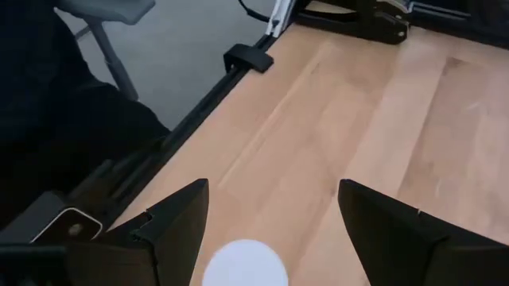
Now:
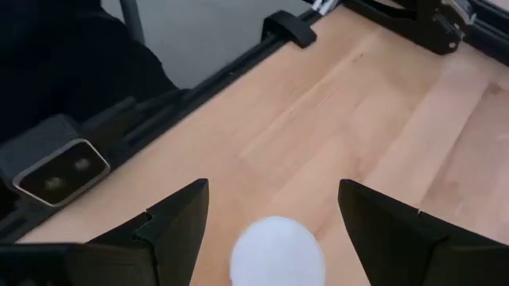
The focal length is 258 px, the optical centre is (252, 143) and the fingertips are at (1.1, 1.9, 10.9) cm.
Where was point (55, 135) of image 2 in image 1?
[45, 211]
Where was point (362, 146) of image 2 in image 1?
[332, 150]
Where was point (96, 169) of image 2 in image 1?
[90, 230]
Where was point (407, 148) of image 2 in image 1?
[377, 140]
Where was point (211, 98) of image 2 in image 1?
[186, 140]
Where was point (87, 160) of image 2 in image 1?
[79, 225]
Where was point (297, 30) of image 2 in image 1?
[254, 58]
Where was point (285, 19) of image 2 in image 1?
[242, 51]
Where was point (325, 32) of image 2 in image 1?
[281, 53]
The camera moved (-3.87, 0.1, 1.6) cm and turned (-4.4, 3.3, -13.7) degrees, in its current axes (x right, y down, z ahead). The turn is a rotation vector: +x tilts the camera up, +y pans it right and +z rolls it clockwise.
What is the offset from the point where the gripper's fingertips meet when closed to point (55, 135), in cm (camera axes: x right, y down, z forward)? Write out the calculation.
Match in image 1: (45, 211)
Lens distortion: small
With the camera's turn undone = (45, 211) rotated by (4.4, -3.3, 13.7) degrees = (13, 139)
Parallax in x = 13 - 55 = -42 px
Pixels from centre = 13 - 252 = -239 px
Depth = (focal length * move right - pixels from centre * move ahead) / parallax = (258 * (-3.87) - (-239) * 1.6) / (-42) = (-998.46 - (-382.4)) / (-42) = -616.06 / (-42) = 14.7 cm
Right of the camera ~ -11.4 cm
Down from the camera ~ -0.5 cm
Offset = (right, down, depth) - fingertips = (-11.4, -0.5, 14.7) - (1.1, 1.9, 10.9) = (-12.5, -2.4, 3.8) cm
Would closing now pinch that exact spot? no
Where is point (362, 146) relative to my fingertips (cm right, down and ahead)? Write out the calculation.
Match in image 1: (332, 150)
Lens distortion: small
With the camera's turn undone = (332, 150) rotated by (4.4, -3.3, 13.7) degrees = (314, 147)
Parallax in x = 314 - 362 = -48 px
Pixels from centre = 314 - 252 = 62 px
Depth = (focal length * move right - pixels from centre * move ahead) / parallax = (258 * (-3.87) - 62 * 1.6) / (-48) = (-998.46 - 99.2) / (-48) = -1097.66 / (-48) = 22.9 cm
Right of the camera = (x - centre x) * depth / focal length = (362 - 252) * 22.9 / 258 = 9.8 cm
Down from the camera = (y - centre y) * depth / focal length = (146 - 143) * 22.9 / 258 = 0.3 cm
Offset = (right, down, depth) - fingertips = (9.8, 0.3, 22.9) - (1.1, 1.9, 10.9) = (8.7, -1.6, 12.0) cm
Would closing now pinch that exact spot? no
